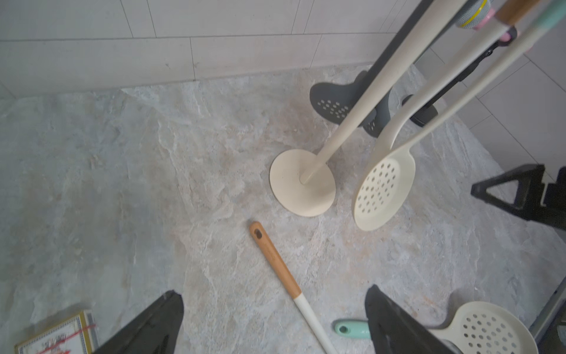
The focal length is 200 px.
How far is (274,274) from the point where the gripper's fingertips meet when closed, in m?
0.229

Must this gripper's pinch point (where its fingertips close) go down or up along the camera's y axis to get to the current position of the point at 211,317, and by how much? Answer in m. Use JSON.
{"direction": "down", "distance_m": 0.117}

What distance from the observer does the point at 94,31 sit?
318 mm

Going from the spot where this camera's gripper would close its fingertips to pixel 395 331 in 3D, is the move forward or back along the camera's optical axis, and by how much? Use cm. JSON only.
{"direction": "back", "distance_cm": 2.6}

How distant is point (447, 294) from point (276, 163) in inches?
15.78

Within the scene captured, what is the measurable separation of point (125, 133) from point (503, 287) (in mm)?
797

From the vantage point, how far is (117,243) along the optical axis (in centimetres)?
27.5

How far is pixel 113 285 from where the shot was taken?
10.05 inches

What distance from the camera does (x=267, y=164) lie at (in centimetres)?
38.8

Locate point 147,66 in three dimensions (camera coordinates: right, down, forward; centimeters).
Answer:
(-25.0, -21.9, 38.8)

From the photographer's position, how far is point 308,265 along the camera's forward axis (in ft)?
1.078

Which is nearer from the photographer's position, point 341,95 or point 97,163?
point 341,95

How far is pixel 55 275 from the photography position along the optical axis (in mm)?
245

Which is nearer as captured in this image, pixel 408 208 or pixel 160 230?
pixel 160 230

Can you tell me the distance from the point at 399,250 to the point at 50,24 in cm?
67.5

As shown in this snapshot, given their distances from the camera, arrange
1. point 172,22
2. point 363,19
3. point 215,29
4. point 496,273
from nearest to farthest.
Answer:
point 172,22, point 215,29, point 496,273, point 363,19

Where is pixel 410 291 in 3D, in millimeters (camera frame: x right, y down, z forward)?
(244, 178, 357)

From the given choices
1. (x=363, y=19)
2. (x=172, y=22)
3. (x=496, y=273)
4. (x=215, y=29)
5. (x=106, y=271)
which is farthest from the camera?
(x=363, y=19)

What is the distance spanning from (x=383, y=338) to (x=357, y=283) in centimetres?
29.5

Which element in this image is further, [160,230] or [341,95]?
[160,230]

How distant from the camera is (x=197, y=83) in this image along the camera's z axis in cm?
42.7

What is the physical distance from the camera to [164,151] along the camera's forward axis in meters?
0.346

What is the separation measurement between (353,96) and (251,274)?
27.8 centimetres

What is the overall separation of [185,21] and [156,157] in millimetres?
239

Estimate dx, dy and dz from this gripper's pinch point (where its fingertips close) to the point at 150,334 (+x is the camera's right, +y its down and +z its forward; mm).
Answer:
(-45, -1, -25)

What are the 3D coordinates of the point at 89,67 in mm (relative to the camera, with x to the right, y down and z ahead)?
(-328, -197, 350)

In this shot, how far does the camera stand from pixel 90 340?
0.715 ft
